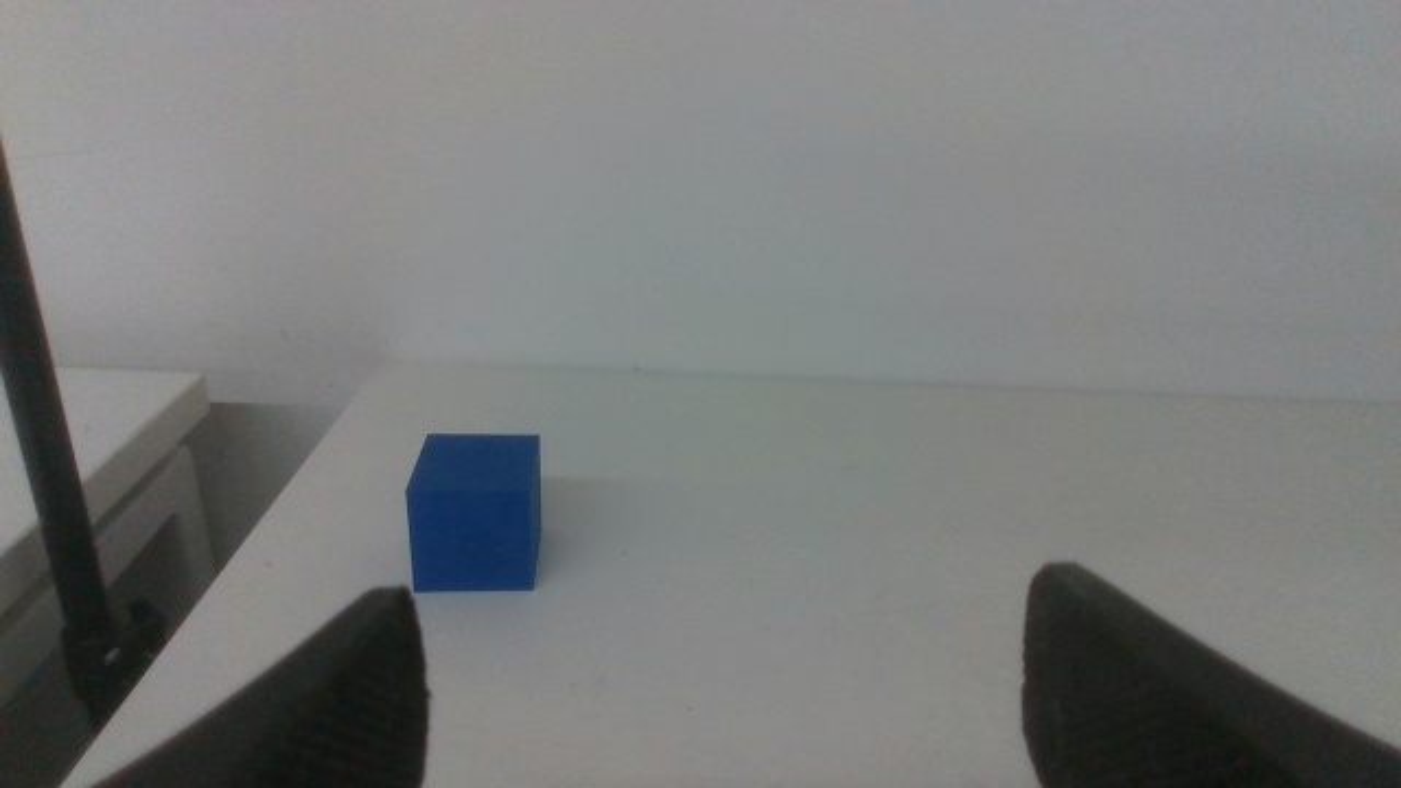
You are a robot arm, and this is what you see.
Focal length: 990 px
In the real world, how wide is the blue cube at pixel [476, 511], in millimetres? Roughly 55mm.
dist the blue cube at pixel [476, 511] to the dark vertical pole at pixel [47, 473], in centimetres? That's roughly 19.7cm.
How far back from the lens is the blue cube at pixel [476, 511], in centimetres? Its depth is about 41.8cm.
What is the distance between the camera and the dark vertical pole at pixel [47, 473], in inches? Roughly 17.4in.
